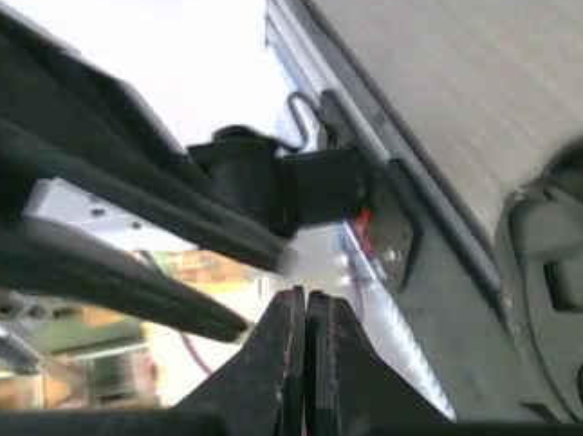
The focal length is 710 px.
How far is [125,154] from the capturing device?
15.6cm

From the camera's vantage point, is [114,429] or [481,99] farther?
[481,99]

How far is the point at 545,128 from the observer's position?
0.344m

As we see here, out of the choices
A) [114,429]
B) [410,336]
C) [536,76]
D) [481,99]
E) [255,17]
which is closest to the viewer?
[114,429]

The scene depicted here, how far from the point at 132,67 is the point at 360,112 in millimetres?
339

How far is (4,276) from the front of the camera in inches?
5.85

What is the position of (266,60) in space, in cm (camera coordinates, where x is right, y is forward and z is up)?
(-2.9, 84.7, 18.8)

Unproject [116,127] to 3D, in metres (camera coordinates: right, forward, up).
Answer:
(-0.045, 0.184, 0.023)

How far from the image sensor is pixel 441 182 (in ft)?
1.535

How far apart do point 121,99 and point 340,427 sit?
0.451 feet

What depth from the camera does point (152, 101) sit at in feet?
2.762

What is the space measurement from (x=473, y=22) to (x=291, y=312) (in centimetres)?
31.2

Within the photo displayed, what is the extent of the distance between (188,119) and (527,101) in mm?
578

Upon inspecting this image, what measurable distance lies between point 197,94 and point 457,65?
1.603 feet

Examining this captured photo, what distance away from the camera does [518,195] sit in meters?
0.188

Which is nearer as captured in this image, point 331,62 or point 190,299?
point 190,299

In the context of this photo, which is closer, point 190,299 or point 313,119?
point 190,299

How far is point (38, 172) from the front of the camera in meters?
0.151

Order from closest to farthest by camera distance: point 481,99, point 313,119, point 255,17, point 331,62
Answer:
point 481,99 → point 331,62 → point 313,119 → point 255,17

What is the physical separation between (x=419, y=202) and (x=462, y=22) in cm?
13.6

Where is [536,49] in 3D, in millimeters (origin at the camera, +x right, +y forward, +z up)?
(121, 341, 83)

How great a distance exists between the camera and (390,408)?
8.3cm

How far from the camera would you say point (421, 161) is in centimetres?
49.3
